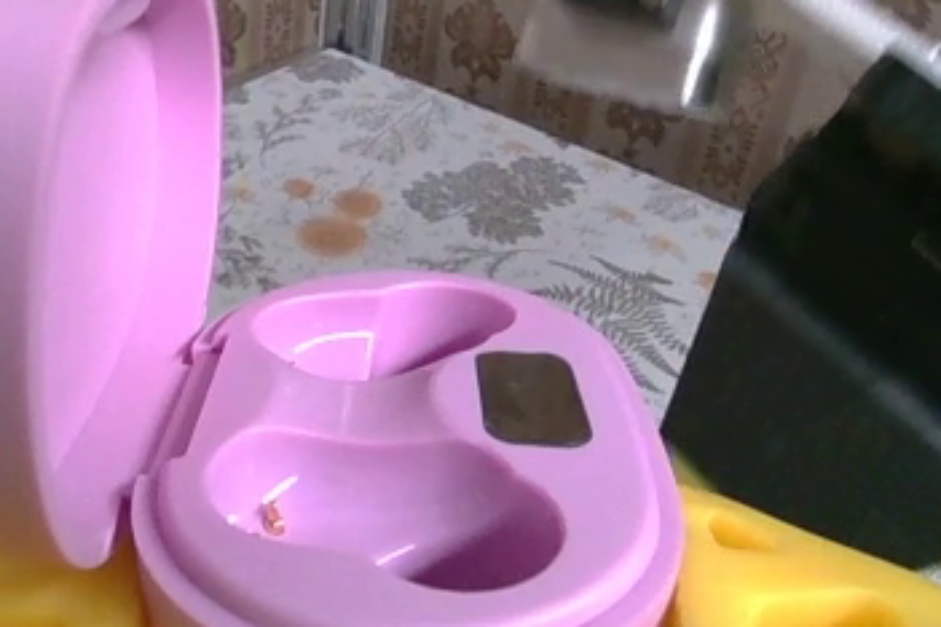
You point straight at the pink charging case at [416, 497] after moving 0.1 cm right and 1.5 cm up.
